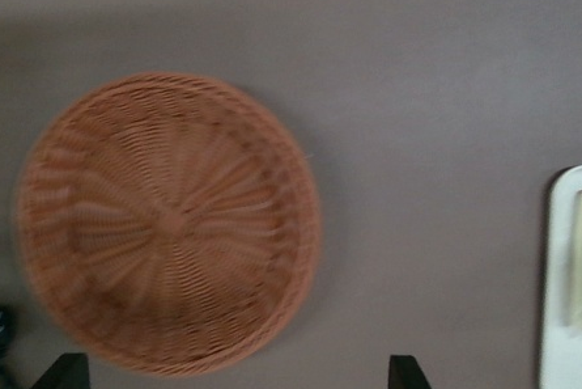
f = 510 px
- depth of the basket
A) 52.4cm
B) 25.2cm
- A)
- Planning a pinch grasp on the basket: how wide is it?
A) 28.9cm
B) 15.5cm
- A)
